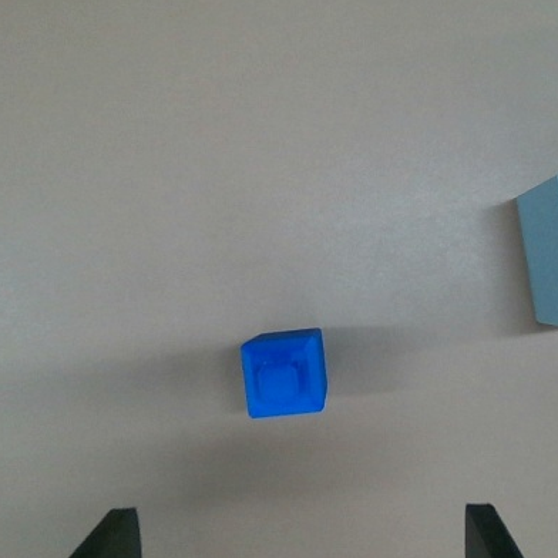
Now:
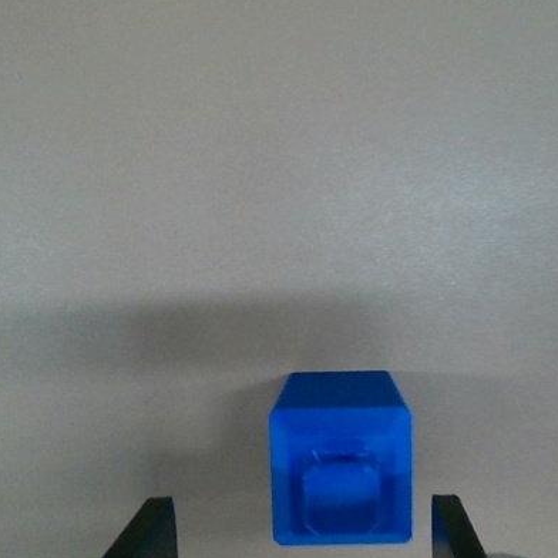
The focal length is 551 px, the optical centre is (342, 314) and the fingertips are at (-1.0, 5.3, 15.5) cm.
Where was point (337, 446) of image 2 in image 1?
[276, 359]
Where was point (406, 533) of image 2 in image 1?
[320, 405]
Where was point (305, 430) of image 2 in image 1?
[260, 353]
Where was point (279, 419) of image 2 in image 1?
[246, 349]
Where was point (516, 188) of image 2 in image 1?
[387, 209]
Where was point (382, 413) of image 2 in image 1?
[301, 340]
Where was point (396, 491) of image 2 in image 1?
[310, 381]
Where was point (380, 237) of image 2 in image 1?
[307, 246]
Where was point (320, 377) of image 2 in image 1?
[275, 333]
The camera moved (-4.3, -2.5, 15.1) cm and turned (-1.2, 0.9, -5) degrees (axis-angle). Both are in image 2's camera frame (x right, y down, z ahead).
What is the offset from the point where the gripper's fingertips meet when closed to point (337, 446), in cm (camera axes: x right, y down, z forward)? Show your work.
In image 1: (276, 359)
Lens distortion: small
With the camera's turn undone = (276, 359) rotated by (1.2, -0.9, 5) degrees = (264, 341)
Parallax in y = 341 − 446 = -105 px
Pixels from centre = 341 − 314 = 27 px
Depth = (focal length × move down − pixels from centre × move ahead) / parallax = (551 × (-2.5) − 27 × 15.1) / (-105) = (-1377.5 − 407.7) / (-105) = -1785.2 / (-105) = 17.0 cm
Right of the camera = (x − centre x) × depth / focal length = (337 − 342) × 17.0 / 551 = -0.2 cm
Down from the camera = (y − centre y) × depth / focal length = (446 − 314) × 17.0 / 551 = 4.1 cm
From the fingertips = (right, down, depth) − fingertips = (-0.2, 4.1, 17.0) − (-1.0, 5.3, 15.5) = (0.8, -1.2, 1.5) cm
Between the fingers? no
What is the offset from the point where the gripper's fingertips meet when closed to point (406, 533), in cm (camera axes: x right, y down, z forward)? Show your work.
In image 1: (320, 405)
Lens distortion: small
With the camera's turn undone = (320, 405) rotated by (1.2, -0.9, 5) degrees = (304, 391)
Parallax in y = 391 − 533 = -142 px
Pixels from centre = 391 − 314 = 77 px
Depth = (focal length × move down − pixels from centre × move ahead) / parallax = (551 × (-2.5) − 77 × 15.1) / (-142) = (-1377.5 − 1162.7) / (-142) = -2540.2 / (-142) = 17.9 cm
Right of the camera = (x − centre x) × depth / focal length = (406 − 342) × 17.9 / 551 = 2.1 cm
Down from the camera = (y − centre y) × depth / focal length = (533 − 314) × 17.9 / 551 = 7.1 cm
From the fingertips = (right, down, depth) − fingertips = (2.1, 7.1, 17.9) − (-1.0, 5.3, 15.5) = (3.1, 1.8, 2.4) cm
Between the fingers? no
